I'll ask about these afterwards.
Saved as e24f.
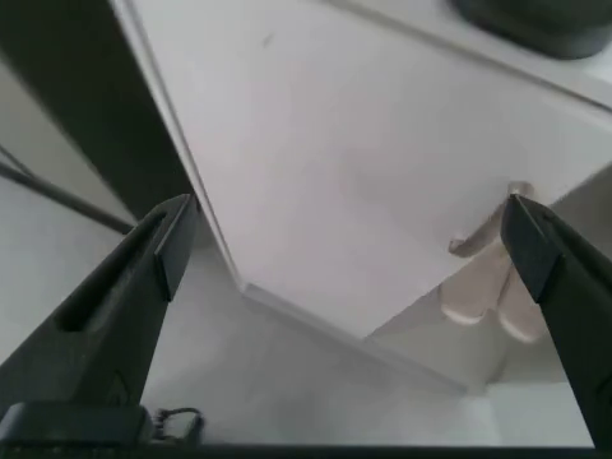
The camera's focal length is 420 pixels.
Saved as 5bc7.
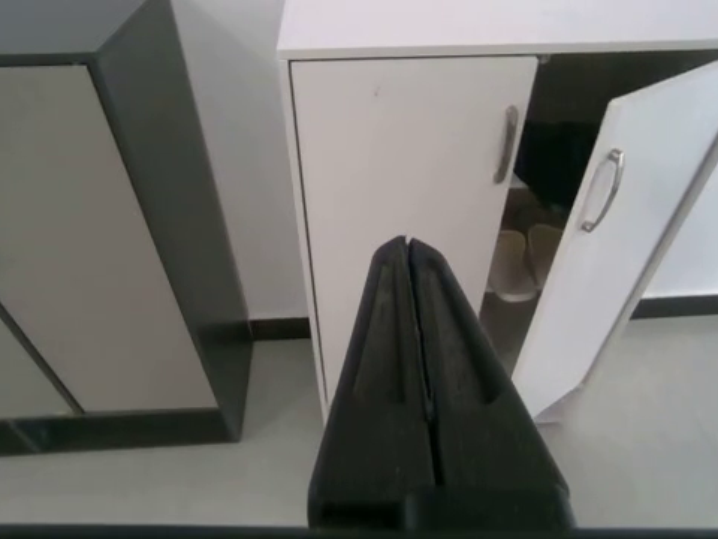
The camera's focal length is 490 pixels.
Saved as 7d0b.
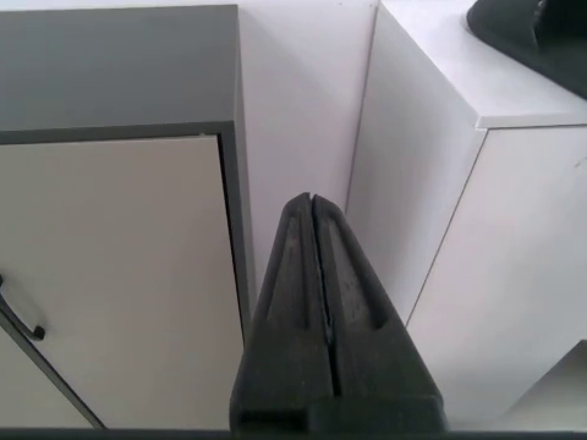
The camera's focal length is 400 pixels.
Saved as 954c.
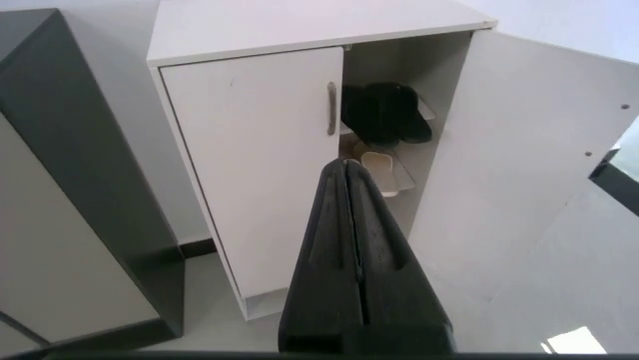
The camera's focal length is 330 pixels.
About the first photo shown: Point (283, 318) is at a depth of 85.5 centimeters.
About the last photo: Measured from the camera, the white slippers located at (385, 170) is 76.9 centimeters away.
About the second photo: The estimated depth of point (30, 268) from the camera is 59.8 centimeters.
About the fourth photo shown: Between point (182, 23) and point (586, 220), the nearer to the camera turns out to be point (182, 23).
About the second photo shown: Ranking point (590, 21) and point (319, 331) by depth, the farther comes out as point (319, 331).
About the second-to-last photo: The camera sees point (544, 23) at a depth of 32.9 centimeters.
